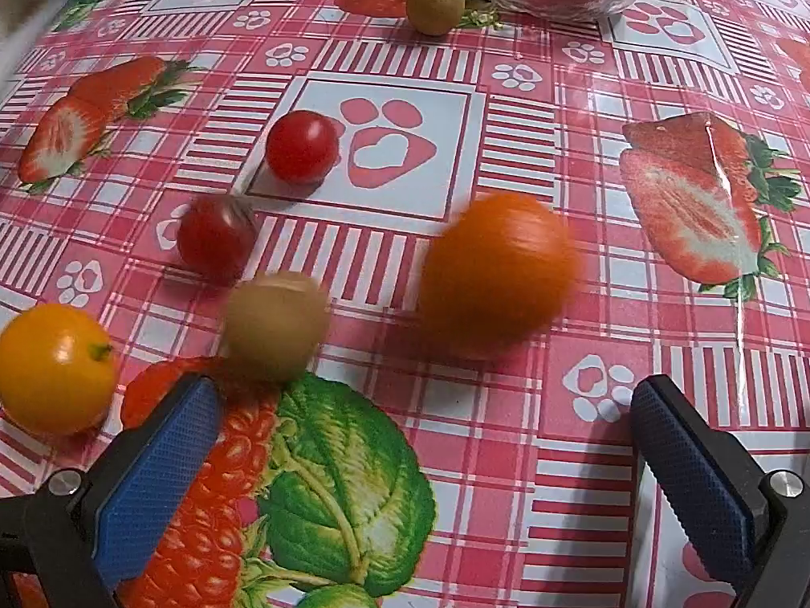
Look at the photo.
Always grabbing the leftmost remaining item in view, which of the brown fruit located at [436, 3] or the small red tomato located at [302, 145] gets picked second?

the brown fruit

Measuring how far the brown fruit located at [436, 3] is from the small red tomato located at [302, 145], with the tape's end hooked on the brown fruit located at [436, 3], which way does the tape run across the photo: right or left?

left

